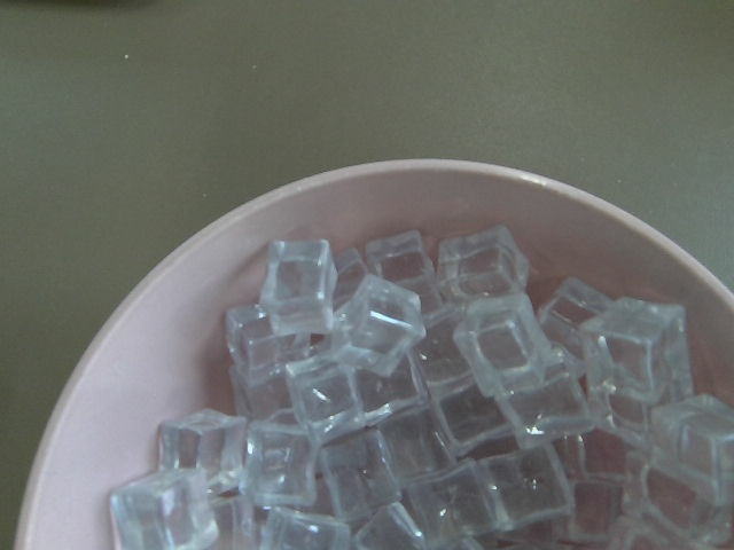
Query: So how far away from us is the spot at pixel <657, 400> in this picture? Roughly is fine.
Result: 6 inches
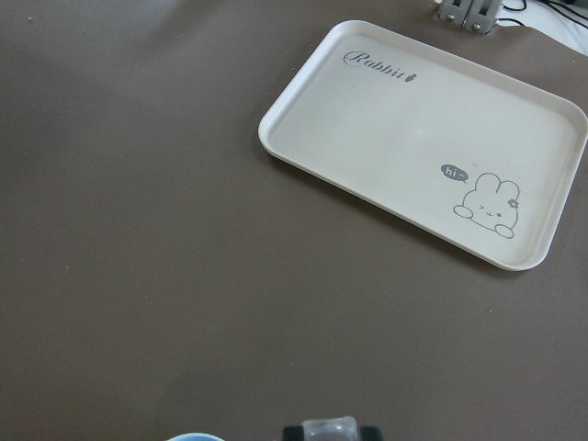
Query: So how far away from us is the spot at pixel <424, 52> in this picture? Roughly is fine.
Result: 20 inches
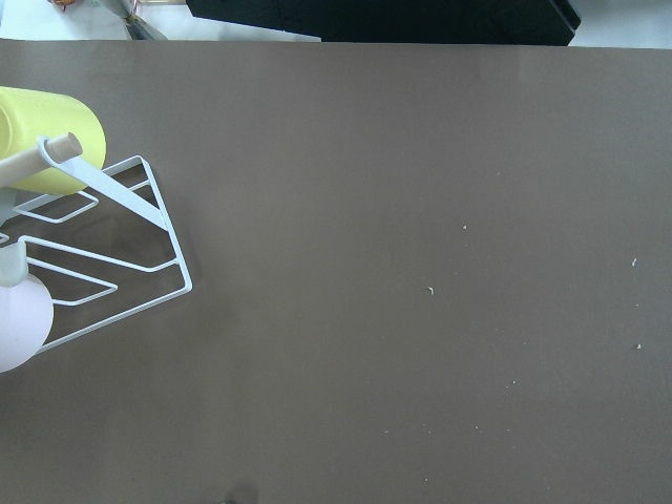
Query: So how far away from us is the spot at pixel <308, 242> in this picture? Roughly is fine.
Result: 17 inches
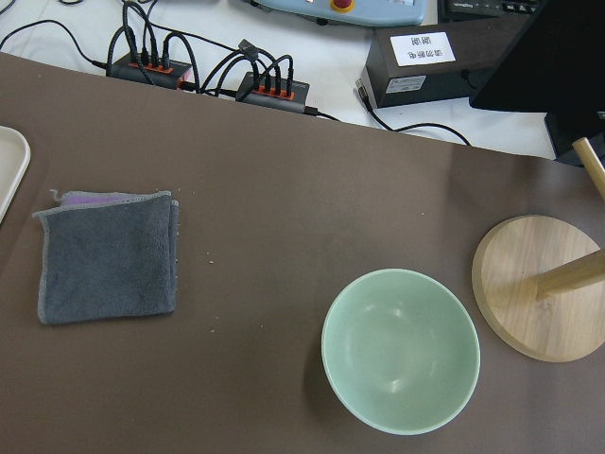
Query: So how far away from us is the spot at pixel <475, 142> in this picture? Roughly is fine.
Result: 24 inches
